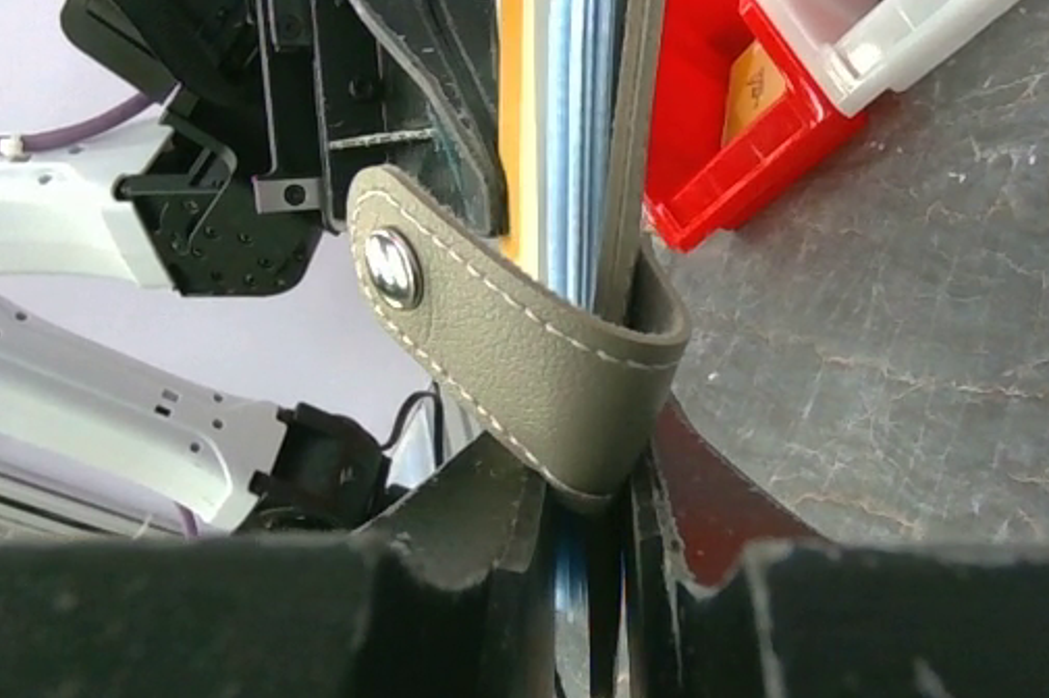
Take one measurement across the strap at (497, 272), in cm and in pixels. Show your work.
True size ≈ 4.1 cm
Endpoints: (385, 167), (655, 420)
Apparent size = √((655 − 385)² + (420 − 167)²) = 370 px
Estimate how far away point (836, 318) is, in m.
0.369
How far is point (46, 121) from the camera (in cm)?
73.3
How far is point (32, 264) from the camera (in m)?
0.386
